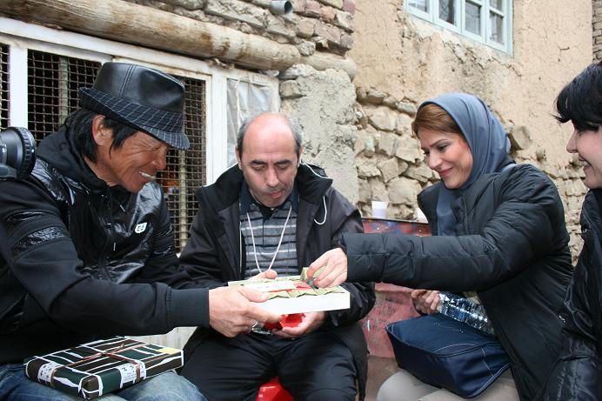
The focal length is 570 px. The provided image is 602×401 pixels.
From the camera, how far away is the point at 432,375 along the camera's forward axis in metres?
2.23

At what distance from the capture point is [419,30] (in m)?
5.55

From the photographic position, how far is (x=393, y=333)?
2.43 metres

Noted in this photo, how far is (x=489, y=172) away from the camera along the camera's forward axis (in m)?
2.47

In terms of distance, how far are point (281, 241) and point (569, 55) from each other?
245 inches

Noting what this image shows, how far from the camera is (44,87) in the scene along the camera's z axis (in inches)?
122

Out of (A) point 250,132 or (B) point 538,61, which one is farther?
(B) point 538,61

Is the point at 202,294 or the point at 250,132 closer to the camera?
the point at 202,294

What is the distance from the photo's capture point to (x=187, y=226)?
387 centimetres

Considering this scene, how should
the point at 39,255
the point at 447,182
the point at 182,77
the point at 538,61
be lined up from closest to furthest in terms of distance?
the point at 39,255 < the point at 447,182 < the point at 182,77 < the point at 538,61

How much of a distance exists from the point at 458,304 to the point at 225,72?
2347 mm

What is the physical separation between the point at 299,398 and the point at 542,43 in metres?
6.22

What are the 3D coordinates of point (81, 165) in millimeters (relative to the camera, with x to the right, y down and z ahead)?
(-822, -130, 2145)

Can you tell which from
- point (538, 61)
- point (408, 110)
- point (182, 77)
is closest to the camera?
point (182, 77)

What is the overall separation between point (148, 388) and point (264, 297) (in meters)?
0.52

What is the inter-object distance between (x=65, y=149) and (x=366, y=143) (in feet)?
10.6

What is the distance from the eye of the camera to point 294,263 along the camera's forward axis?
9.13 feet

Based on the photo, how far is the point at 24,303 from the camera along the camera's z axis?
196cm

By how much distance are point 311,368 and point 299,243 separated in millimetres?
591

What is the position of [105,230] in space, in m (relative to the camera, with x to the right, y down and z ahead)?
(-0.76, 0.12, 2.23)

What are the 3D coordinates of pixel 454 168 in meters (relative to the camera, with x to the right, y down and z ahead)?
(0.68, -0.14, 2.54)

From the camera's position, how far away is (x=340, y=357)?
2484mm

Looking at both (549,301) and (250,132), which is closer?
(549,301)
